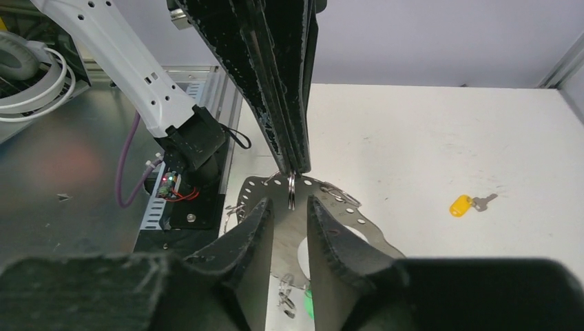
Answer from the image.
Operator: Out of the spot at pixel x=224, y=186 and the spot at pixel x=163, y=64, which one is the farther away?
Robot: spot at pixel x=163, y=64
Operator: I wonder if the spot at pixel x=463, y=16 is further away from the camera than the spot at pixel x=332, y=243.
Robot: yes
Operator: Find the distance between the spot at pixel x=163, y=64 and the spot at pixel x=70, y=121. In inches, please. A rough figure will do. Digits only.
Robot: 9
